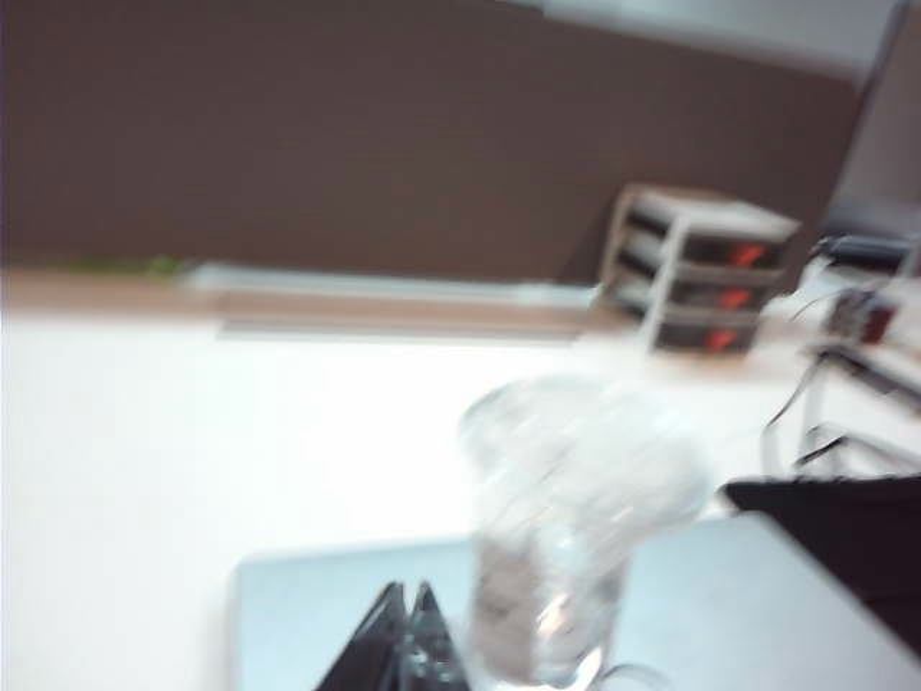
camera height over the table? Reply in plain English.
The lens's height over the table is 10.1 inches.

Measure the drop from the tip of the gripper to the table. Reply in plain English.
To bring its tips level with the table, the hand must descend 7.2 inches.

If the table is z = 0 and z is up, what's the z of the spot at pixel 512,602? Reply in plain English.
Measured up from the table, the spot at pixel 512,602 is at 3.7 inches.

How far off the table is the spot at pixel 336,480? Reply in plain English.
Relative to the table, the height of the spot at pixel 336,480 is 0.0 inches.

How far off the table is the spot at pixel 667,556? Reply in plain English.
Relative to the table, the height of the spot at pixel 667,556 is 0.8 inches.

